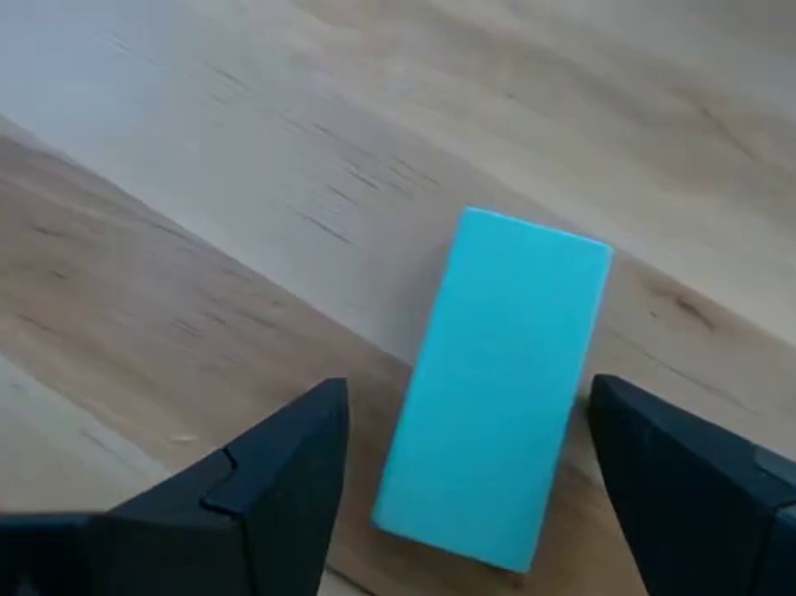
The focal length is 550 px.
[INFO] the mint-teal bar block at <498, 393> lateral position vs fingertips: 0.2 centimeters to the right
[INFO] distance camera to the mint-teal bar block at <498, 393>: 9.6 centimeters
